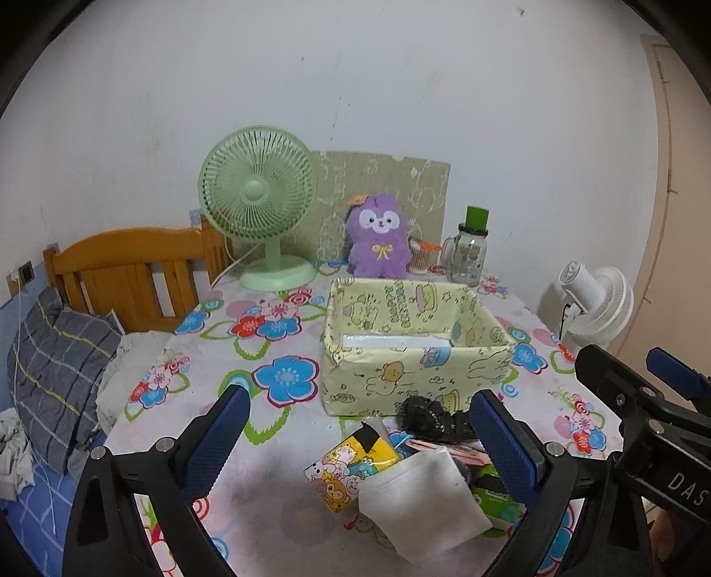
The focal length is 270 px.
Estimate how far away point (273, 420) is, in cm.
27.4
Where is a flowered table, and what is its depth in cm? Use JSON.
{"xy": [213, 355], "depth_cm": 35.4}
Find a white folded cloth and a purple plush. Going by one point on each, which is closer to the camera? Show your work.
White folded cloth: at (422, 501), depth ≈ 15.4 cm
Purple plush: at (378, 242), depth ≈ 57.1 cm
Comparison: 15.4 < 57.1
Closer to the camera: white folded cloth
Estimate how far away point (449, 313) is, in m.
0.389
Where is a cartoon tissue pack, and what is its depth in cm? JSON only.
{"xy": [350, 465], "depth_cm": 19.5}
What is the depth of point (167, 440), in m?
0.065
